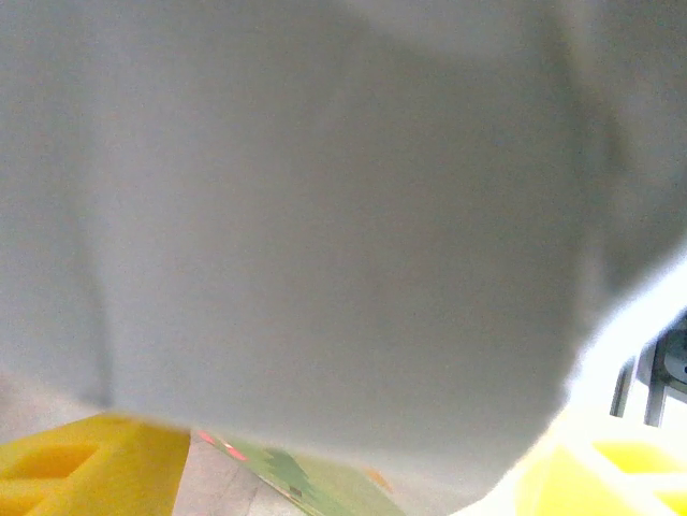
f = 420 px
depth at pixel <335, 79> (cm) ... 6.8
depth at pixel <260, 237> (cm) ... 7.5
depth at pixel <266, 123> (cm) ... 6.9
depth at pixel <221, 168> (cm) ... 7.2
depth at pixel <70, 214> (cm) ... 7.5
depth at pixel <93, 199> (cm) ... 7.4
